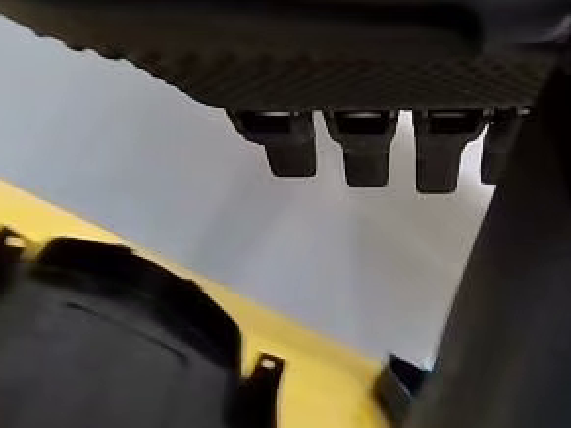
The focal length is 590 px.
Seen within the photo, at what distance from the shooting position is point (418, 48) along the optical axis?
63 millimetres

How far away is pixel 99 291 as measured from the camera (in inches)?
16.48

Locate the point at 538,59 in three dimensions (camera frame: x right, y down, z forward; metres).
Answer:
(0.028, -0.017, 0.063)

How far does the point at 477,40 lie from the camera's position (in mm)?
59

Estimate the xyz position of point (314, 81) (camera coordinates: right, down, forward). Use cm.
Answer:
(0.4, -1.8, 8.2)

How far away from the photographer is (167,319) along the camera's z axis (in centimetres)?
42.7

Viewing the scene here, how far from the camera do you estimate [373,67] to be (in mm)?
73

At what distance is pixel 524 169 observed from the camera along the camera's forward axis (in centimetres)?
6.0

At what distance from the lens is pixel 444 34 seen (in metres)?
0.059

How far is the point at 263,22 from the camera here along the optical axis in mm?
63

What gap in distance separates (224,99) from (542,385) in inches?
2.36

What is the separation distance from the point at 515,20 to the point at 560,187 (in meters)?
0.017

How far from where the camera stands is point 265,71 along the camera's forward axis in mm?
81

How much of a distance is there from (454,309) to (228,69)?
4.2 centimetres

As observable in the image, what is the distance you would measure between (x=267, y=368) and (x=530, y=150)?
1.129ft

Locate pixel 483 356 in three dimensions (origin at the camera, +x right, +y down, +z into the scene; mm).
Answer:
(22, 17, 65)
